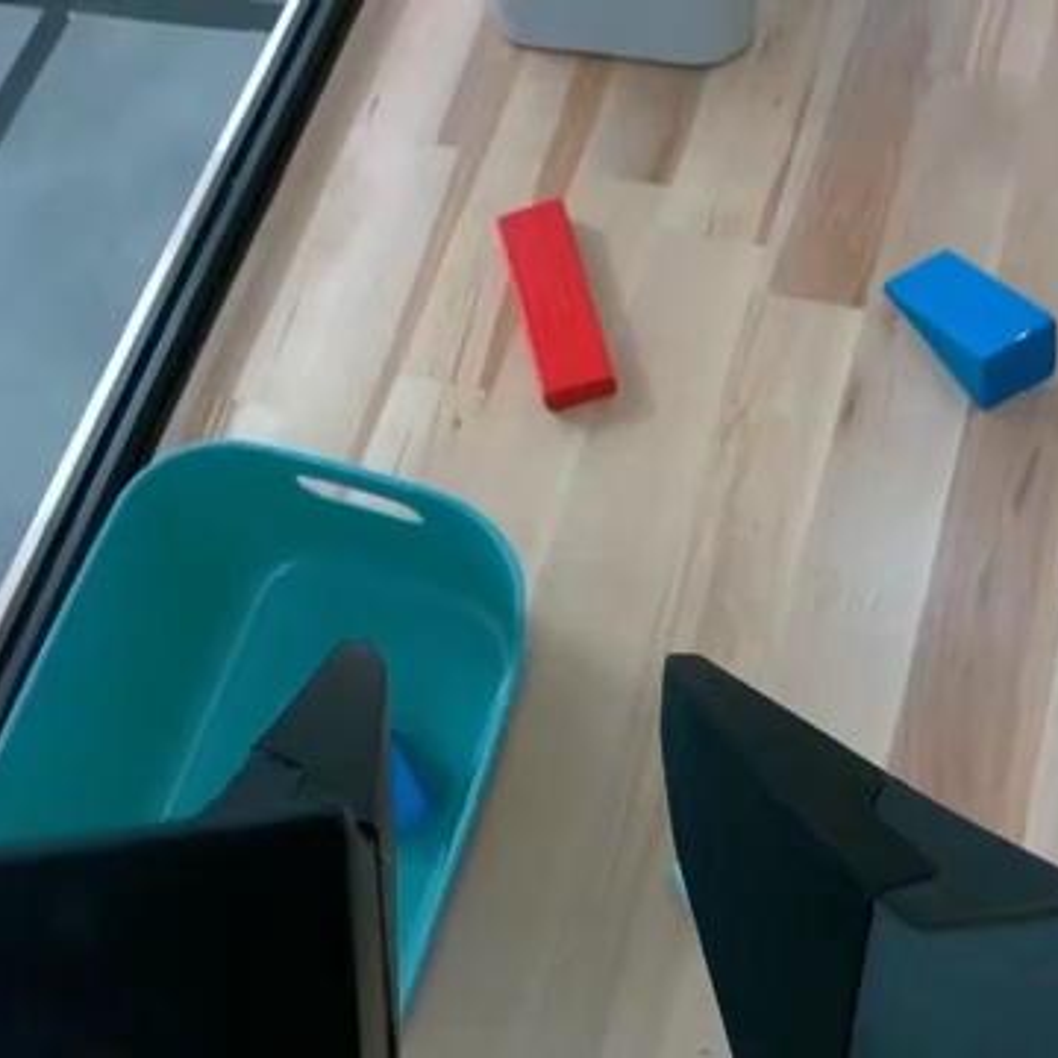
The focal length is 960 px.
<question>For the blue block at [988, 327] and the red bar at [539, 230], which is farther from the camera?</question>
<answer>red bar</answer>
<question>How far are the blue block at [988, 327] and the red bar at [539, 230] from each other, in inches? Digits only.</question>
<answer>7.0</answer>
<question>Depth to the teal bin, please. (Unit: inches) Digits only.</question>
<answer>14.8</answer>
<question>Give me a length estimate for the blue block at [988, 327]. (Unit: inches) Digits only.</question>
<answer>2.5</answer>
